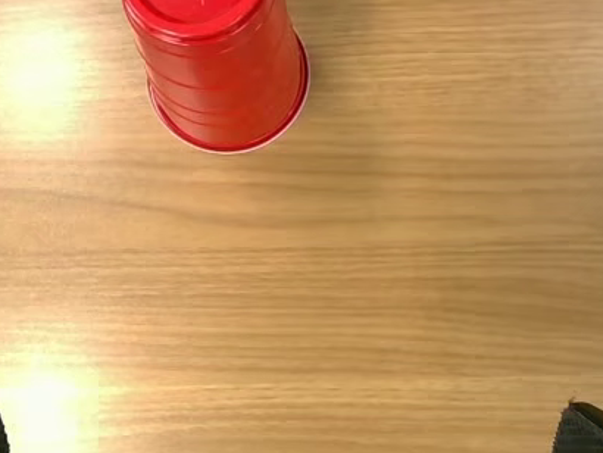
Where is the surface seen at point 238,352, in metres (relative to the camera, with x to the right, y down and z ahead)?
(-0.036, 0.071, 0.323)

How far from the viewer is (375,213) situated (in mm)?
334

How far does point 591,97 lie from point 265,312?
0.757 feet

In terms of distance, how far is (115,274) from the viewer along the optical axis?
328mm

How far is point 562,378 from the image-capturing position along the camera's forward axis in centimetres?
32.3

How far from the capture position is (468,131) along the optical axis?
340 millimetres

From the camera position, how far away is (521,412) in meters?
0.320

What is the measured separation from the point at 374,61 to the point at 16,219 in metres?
0.234

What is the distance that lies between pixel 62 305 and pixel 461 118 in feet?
0.847

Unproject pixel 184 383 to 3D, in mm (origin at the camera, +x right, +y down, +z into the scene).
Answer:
(-66, 89, 321)

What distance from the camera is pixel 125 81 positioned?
343mm

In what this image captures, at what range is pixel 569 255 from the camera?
33.2cm

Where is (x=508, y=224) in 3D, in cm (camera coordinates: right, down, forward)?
(11.9, -0.1, 33.4)

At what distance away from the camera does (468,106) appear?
34.2cm

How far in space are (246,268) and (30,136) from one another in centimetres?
15.5

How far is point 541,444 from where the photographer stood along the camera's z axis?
318 mm

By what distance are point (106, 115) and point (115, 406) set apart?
0.171 meters

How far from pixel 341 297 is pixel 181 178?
117 mm

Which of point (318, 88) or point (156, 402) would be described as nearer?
point (156, 402)
